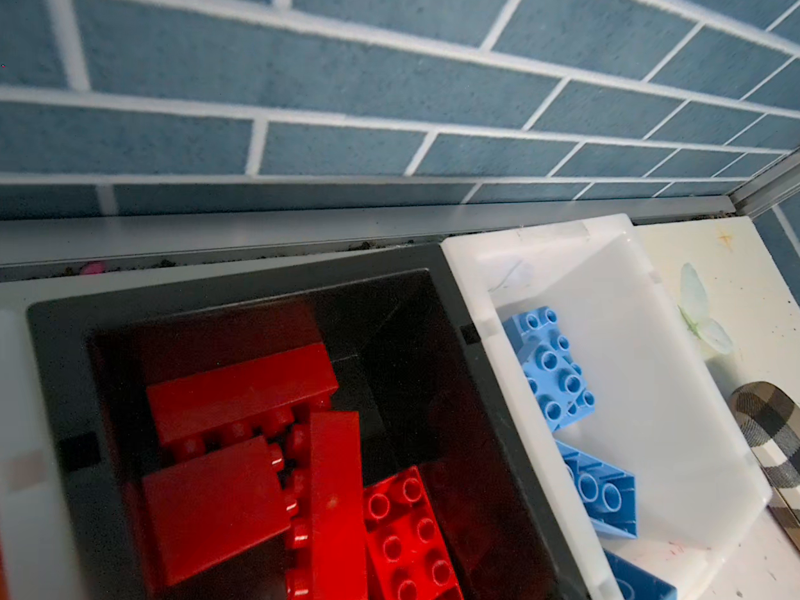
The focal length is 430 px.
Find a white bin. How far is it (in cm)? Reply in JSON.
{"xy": [661, 429], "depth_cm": 22.0}
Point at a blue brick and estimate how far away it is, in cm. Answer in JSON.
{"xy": [541, 347], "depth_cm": 21.3}
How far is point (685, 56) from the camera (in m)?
0.244
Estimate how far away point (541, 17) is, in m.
0.186
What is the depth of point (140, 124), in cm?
16.9
